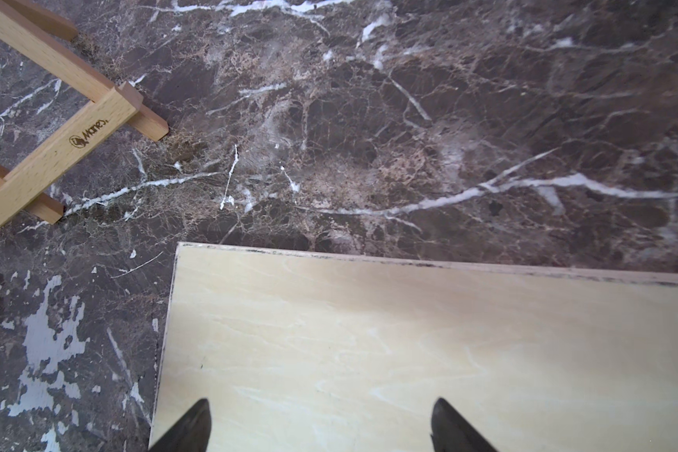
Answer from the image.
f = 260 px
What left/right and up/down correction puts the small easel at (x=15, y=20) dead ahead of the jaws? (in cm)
20.4 cm left, then 12.9 cm up
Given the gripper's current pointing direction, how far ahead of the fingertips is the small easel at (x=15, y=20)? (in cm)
15.1 cm
